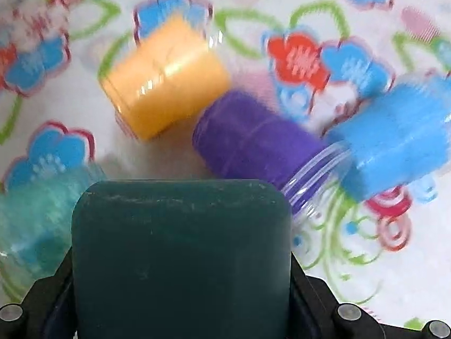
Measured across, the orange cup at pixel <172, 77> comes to 0.070 m.
